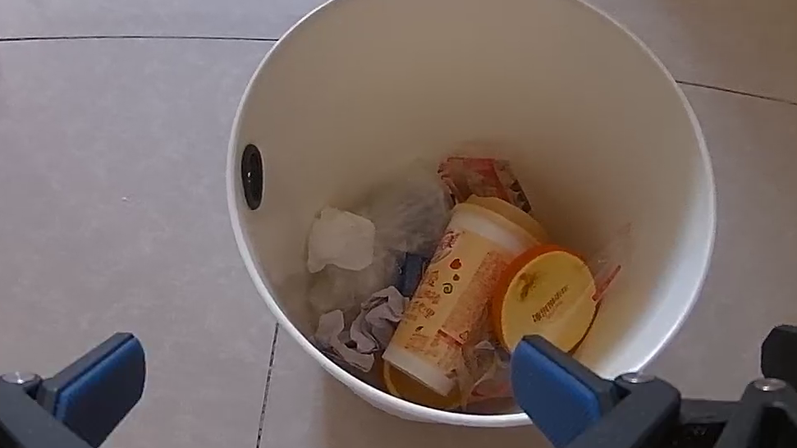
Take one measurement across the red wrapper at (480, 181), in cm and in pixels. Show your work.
Real span ≈ 6.3 cm
Edge pixels: (439, 177), (521, 186)
Span in pixels = √((521 − 439)² + (186 − 177)²) = 82 px
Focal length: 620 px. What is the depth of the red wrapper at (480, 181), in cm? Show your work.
Distance = focal length × real span / span in pixels = 620 × 6.3 / 82 = 47.6 cm
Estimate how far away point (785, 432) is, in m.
0.070
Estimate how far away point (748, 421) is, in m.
0.071
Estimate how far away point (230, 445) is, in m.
0.485
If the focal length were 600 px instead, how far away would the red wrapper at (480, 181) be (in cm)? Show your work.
Distance = focal length × real span / span in pixels = 600 × 6.3 / 82 = 46.1 cm
